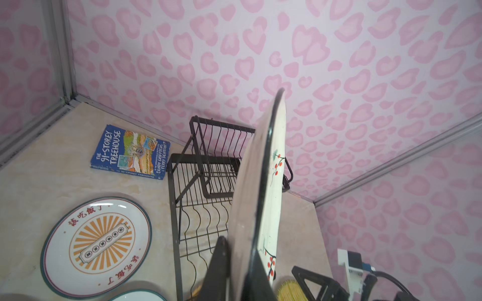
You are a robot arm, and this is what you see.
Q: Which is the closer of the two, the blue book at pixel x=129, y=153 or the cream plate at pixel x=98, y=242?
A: cream plate
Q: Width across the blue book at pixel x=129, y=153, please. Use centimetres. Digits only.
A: 13.5
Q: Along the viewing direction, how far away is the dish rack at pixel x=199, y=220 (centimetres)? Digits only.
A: 55.3
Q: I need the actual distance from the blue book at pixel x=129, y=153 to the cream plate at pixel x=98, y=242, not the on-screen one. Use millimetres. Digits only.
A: 236
